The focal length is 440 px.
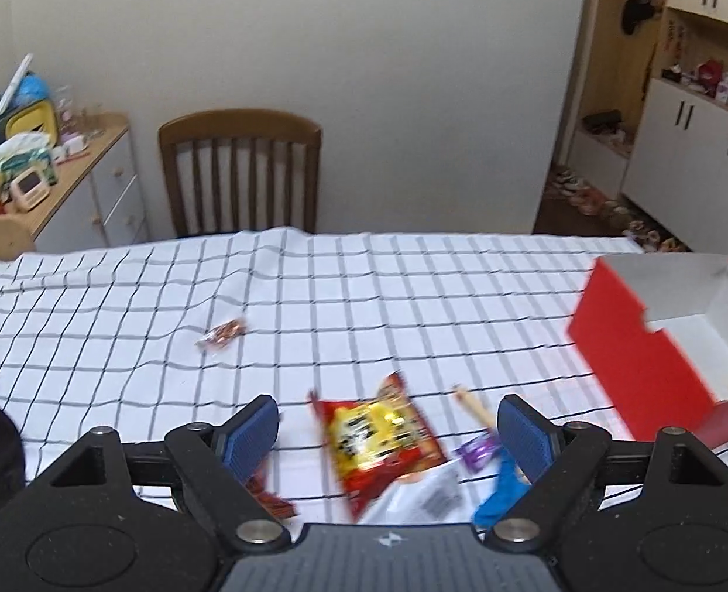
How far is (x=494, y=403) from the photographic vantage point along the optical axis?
1.247 ft

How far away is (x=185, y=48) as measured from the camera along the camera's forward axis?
902mm

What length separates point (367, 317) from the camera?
0.467 m

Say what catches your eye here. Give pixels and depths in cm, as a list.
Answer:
- wooden chair (241,170): 111.3 cm
- cluttered sideboard (72,170): 71.8 cm
- checked tablecloth (394,281): 51.9 cm
- small red packet (223,332): 42.2 cm

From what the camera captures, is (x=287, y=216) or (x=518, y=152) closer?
(x=287, y=216)

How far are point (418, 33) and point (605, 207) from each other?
6.271 feet

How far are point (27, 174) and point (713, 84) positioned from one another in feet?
9.615

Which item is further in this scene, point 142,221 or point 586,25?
point 586,25

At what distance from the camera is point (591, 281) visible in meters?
0.406

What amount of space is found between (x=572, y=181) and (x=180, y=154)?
2448mm

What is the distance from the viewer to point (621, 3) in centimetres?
209.0

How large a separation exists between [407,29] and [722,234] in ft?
5.910

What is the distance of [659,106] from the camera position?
6.115 ft

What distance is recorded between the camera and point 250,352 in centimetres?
41.7

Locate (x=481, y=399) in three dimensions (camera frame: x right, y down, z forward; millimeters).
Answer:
(107, 95, 385)

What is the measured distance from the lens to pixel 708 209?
1.664m

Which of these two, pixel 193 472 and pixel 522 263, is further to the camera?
pixel 522 263

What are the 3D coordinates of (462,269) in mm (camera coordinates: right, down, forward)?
(125, -35, 550)
